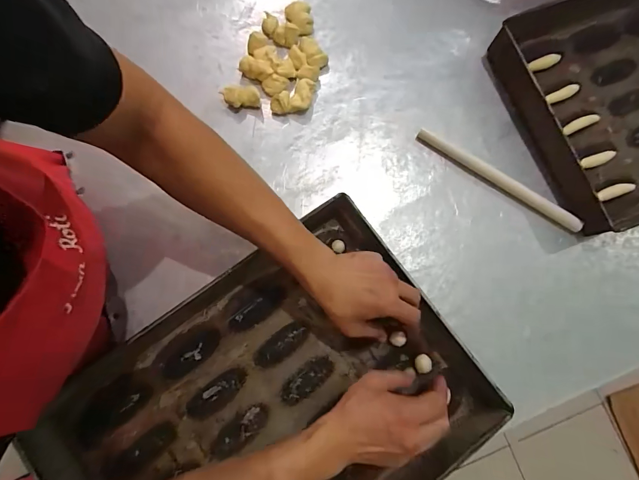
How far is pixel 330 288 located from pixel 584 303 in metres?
0.390

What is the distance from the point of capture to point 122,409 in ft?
1.556

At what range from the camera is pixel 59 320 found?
1.015 ft

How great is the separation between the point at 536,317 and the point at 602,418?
122.6cm

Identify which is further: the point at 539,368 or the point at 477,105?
the point at 477,105

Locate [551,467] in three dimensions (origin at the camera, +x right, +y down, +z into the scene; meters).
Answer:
(0.873, 0.856, 1.267)

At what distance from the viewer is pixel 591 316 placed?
0.490 metres

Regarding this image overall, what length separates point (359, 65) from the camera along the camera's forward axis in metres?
0.587

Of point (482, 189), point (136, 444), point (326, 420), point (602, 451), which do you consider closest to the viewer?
point (326, 420)

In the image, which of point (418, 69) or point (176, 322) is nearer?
point (176, 322)

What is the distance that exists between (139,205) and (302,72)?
333 mm

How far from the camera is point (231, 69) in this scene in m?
0.575

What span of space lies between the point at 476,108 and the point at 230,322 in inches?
20.08

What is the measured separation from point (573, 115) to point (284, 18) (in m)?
0.524

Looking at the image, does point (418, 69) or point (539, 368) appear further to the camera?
point (418, 69)

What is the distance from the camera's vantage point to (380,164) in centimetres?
54.8

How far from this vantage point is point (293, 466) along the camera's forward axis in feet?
1.153

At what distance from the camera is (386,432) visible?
0.369 meters

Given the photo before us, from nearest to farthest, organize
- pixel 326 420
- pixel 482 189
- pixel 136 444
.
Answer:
pixel 326 420, pixel 136 444, pixel 482 189

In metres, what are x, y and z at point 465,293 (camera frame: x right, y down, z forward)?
(0.221, 0.080, 0.515)

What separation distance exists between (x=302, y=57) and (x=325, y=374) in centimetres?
49.8

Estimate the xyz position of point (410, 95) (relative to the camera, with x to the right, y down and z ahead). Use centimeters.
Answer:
(15.1, -23.9, 56.9)

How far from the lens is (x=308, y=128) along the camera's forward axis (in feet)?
1.839
